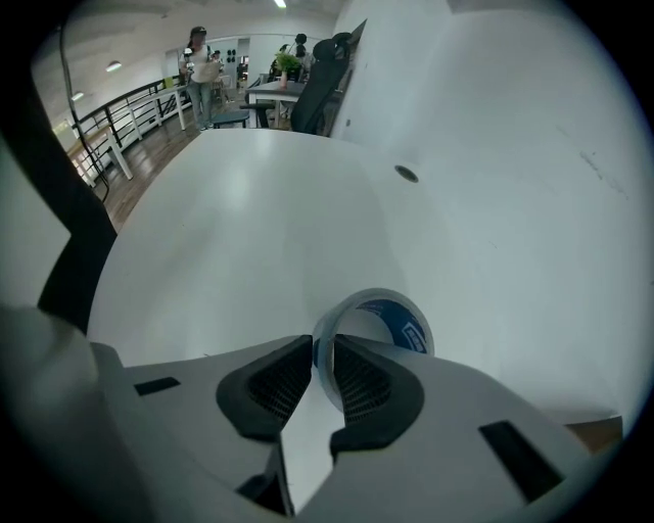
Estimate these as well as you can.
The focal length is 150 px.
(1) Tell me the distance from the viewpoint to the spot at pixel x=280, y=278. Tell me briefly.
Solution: About 6.0in from the camera.
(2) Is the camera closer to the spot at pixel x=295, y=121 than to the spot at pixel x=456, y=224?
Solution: no
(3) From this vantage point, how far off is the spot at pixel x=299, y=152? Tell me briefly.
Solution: 10.6in or so.
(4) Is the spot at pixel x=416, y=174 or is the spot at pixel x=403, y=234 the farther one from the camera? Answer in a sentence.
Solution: That would be the spot at pixel x=416, y=174.
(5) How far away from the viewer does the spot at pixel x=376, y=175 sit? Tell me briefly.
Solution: Close to 11.6in.
